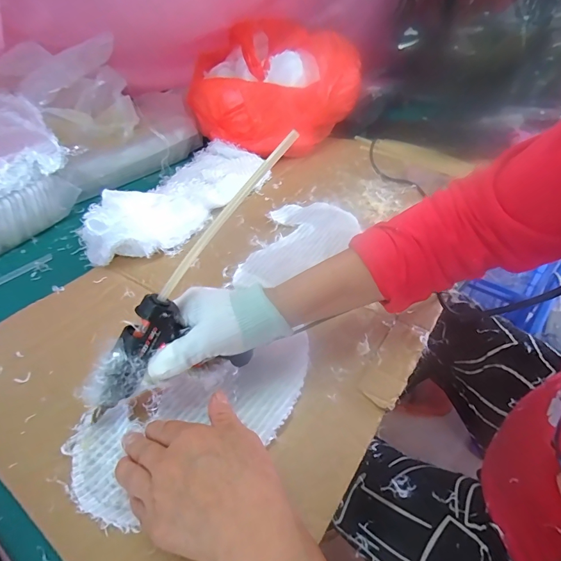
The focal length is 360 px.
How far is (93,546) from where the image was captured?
23.9 centimetres

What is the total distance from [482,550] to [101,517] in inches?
12.73

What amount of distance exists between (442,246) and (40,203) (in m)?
0.576

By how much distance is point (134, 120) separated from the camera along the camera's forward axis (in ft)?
2.189

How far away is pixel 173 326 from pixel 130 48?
0.729m

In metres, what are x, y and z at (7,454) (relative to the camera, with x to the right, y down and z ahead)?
(-0.221, 0.140, 0.290)

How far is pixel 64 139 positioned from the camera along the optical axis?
60.3 centimetres

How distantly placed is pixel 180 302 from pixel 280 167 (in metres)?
0.472

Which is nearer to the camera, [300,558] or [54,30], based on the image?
[300,558]

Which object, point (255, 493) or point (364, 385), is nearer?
point (255, 493)

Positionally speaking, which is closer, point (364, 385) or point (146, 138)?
point (364, 385)

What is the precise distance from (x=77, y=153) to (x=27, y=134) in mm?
78

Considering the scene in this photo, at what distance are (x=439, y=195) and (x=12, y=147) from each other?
606 mm

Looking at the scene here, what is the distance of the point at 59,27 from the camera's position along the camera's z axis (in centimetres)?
61.2

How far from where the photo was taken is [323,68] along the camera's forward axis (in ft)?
2.244

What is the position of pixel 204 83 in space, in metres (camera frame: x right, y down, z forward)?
(-0.153, -0.396, 0.722)

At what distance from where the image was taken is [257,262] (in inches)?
18.32

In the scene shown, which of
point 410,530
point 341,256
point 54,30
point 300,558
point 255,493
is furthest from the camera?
point 54,30

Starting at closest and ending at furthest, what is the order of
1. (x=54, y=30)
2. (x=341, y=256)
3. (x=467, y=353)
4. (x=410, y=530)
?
(x=341, y=256) → (x=410, y=530) → (x=467, y=353) → (x=54, y=30)

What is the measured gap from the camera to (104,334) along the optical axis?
0.380 meters

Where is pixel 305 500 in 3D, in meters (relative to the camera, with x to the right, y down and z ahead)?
(0.018, 0.156, 0.255)

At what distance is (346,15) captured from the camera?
1005 millimetres

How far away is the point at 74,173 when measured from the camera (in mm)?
622
